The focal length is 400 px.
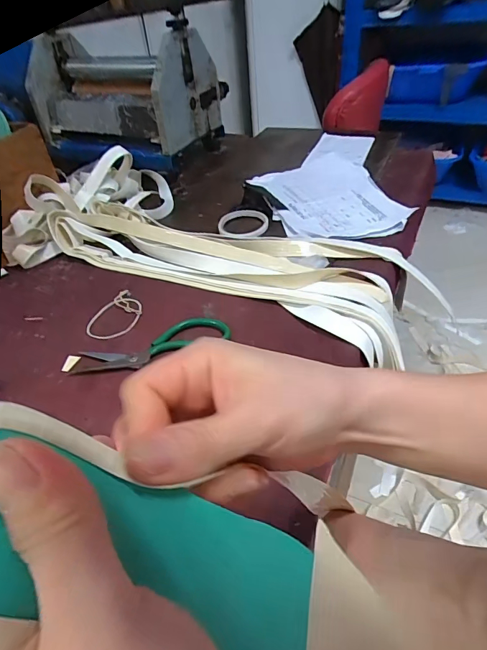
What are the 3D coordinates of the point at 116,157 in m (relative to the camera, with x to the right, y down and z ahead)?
(-0.239, -0.315, 0.768)

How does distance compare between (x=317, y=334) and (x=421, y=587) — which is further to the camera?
(x=317, y=334)

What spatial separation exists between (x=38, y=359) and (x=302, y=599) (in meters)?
0.43

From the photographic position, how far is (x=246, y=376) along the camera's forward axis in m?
0.18

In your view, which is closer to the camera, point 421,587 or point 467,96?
point 421,587

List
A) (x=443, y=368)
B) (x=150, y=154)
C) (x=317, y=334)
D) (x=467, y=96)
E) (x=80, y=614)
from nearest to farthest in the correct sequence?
1. (x=80, y=614)
2. (x=317, y=334)
3. (x=150, y=154)
4. (x=443, y=368)
5. (x=467, y=96)

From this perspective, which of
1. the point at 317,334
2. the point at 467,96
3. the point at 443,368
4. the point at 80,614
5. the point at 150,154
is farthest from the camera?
the point at 467,96

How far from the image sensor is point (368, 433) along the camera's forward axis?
0.665 ft

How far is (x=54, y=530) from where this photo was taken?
10.6 centimetres

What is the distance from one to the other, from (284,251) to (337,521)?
0.39 m

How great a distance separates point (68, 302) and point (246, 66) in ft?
6.77

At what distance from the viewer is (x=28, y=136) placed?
2.299 feet

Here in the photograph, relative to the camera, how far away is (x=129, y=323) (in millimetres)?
547

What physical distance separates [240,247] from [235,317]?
0.14 m

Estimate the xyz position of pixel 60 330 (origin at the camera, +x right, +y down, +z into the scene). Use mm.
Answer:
(-246, 8, 545)

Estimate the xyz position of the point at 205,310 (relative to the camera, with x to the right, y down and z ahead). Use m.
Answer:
(-0.052, -0.020, 0.558)

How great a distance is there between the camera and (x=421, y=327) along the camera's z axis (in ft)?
4.81

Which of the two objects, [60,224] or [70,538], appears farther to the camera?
[60,224]

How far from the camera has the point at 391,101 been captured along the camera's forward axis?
1.87m

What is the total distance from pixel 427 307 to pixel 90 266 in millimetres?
1246

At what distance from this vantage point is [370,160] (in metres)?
0.89

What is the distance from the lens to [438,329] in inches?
56.79

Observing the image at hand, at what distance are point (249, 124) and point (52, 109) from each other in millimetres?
1820
